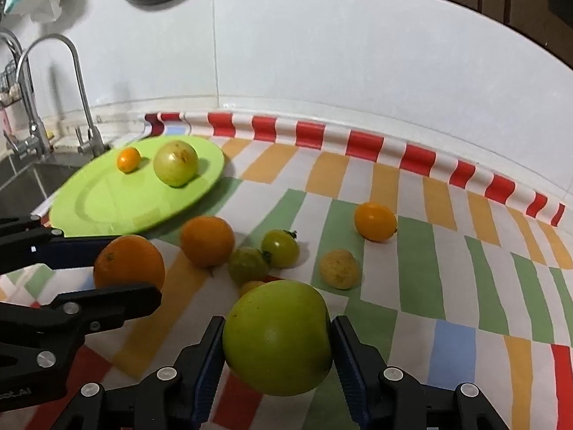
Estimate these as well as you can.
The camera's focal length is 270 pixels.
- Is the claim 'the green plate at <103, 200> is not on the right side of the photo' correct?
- Yes.
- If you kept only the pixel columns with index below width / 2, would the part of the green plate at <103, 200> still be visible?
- Yes.
